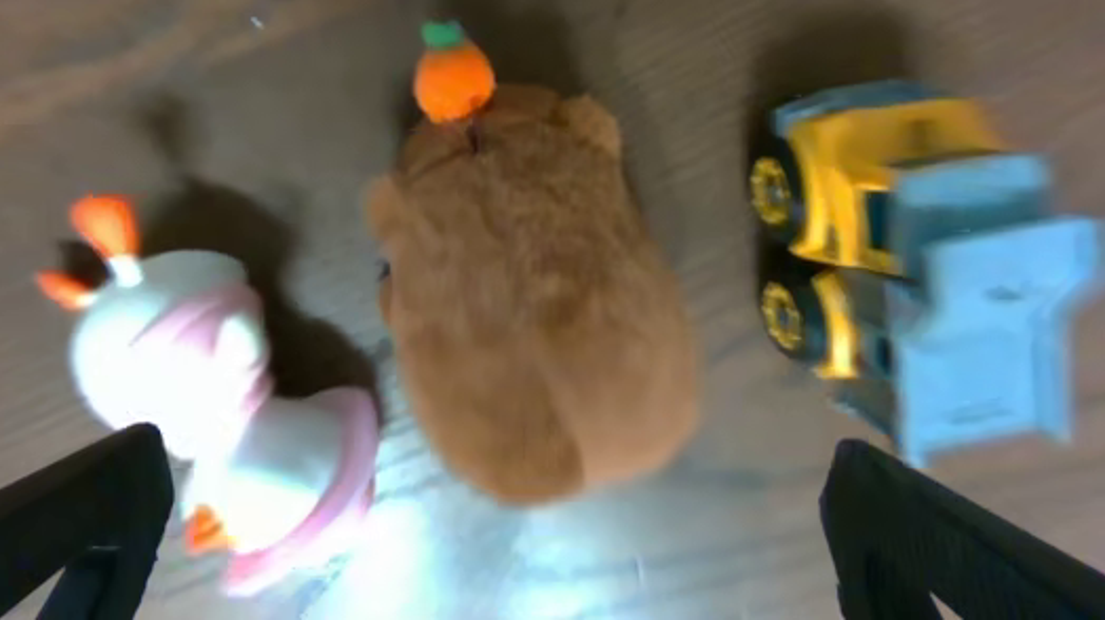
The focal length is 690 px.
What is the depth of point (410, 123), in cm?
22.5
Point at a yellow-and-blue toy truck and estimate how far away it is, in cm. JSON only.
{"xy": [920, 283], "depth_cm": 17.1}
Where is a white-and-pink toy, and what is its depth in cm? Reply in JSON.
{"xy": [214, 397], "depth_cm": 19.2}
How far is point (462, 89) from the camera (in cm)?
18.0
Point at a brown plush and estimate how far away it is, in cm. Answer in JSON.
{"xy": [536, 317], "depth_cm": 15.8}
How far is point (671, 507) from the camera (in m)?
0.254
